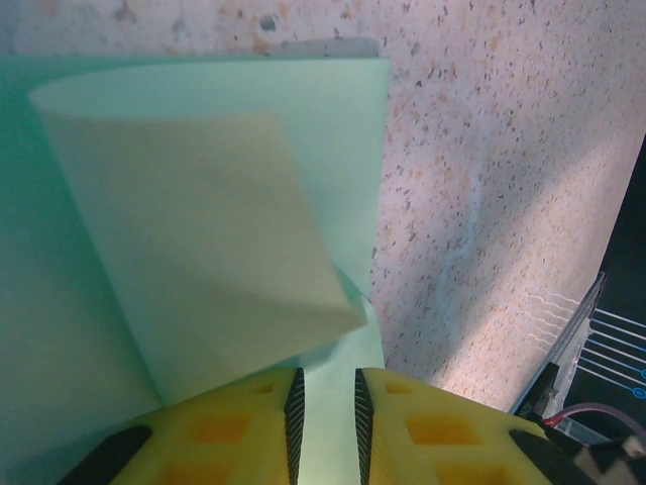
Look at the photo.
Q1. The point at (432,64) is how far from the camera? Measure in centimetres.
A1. 9.7 centimetres.

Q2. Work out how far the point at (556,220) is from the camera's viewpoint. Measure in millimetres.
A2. Looks like 244 millimetres.

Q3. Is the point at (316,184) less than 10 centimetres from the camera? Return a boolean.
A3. true

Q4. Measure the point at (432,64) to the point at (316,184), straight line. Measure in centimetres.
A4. Estimated: 4.6 centimetres.

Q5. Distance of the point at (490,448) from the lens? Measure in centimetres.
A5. Maybe 5.7 centimetres.

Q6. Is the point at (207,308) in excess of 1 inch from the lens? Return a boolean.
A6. true

